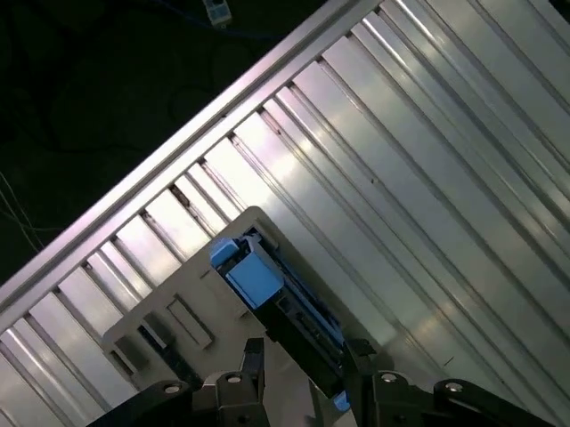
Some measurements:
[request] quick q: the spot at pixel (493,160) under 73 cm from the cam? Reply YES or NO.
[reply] YES
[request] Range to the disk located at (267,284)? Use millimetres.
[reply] Its depth is about 198 mm.
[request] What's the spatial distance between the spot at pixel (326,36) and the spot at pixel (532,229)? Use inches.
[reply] Just about 11 in.
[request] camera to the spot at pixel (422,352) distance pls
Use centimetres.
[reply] Approximately 35 cm.
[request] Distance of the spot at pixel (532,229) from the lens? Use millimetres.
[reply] Around 355 mm.
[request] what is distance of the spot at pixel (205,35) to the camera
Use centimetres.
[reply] The spot at pixel (205,35) sits about 119 cm away.
